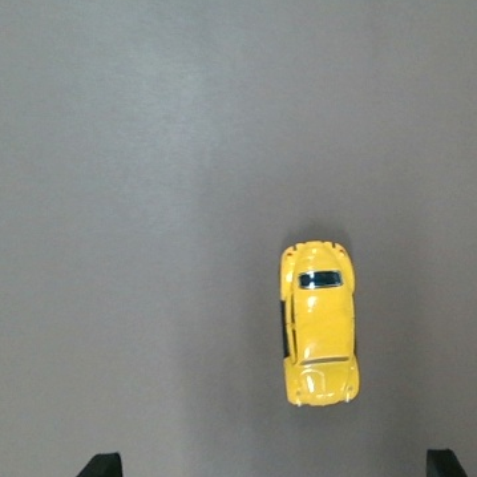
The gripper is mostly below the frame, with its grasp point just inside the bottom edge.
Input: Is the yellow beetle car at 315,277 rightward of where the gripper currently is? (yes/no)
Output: Yes.
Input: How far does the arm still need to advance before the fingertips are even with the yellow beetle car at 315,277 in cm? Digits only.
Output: 15.5
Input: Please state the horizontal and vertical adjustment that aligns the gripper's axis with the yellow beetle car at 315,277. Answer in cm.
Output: right by 1.5, then up by 3.9
